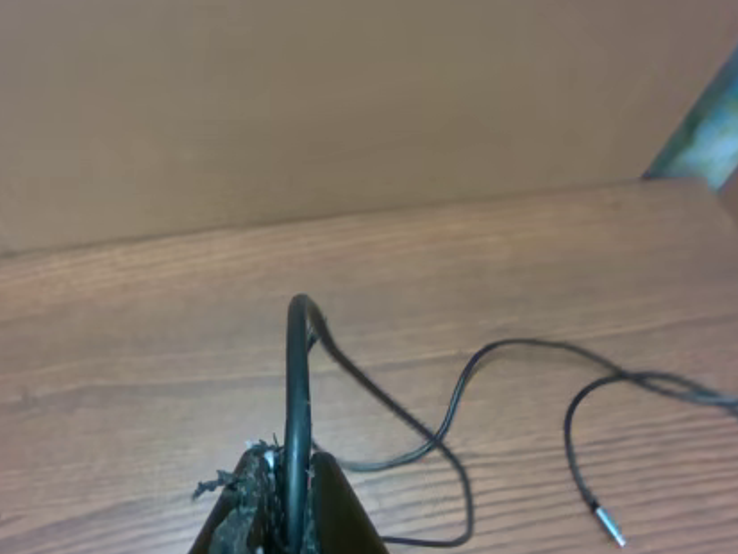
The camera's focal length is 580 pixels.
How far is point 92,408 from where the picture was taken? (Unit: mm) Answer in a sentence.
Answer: The distance between the lens and point 92,408 is 474 mm.
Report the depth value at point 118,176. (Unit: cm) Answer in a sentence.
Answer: In this image, the depth of point 118,176 is roughly 49.9 cm.
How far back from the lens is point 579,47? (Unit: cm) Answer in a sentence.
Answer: The depth of point 579,47 is 49.1 cm.
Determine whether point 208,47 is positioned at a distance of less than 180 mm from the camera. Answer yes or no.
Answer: no
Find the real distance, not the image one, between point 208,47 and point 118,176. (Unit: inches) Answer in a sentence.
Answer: The segment joining point 208,47 and point 118,176 has a length of 6.1 in.
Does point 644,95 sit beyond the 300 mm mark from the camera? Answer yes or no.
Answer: yes
